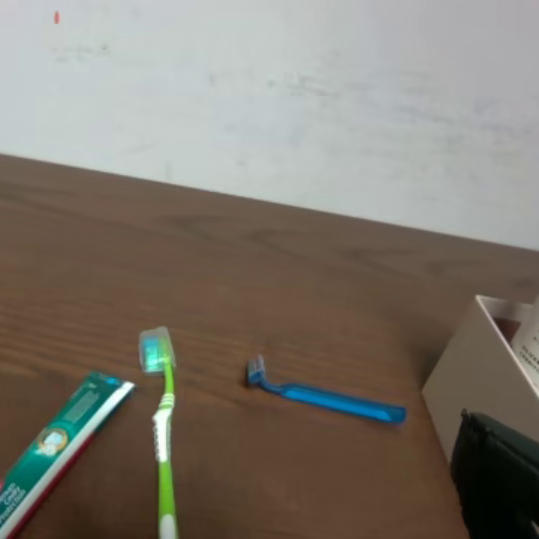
Q: If the gripper must move away from the toothpaste tube, should it shift left or right in this view?
A: right B: left
A: A
Q: If I slice the image with a vertical cut through the gripper, which piece, left or right, would contain the toothpaste tube?
A: left B: right
A: A
